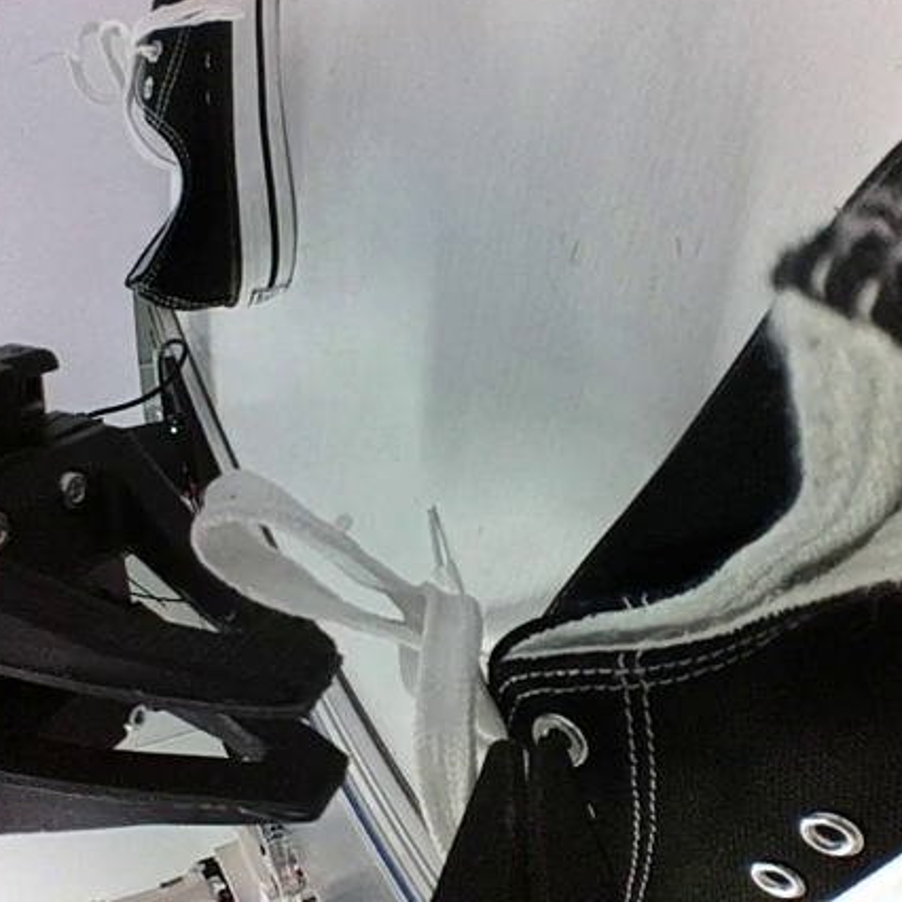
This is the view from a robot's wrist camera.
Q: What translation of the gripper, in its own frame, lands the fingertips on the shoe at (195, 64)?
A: Left by 14.4 cm / up by 9.5 cm / forward by 24.1 cm.
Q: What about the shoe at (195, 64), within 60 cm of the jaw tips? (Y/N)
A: Y.
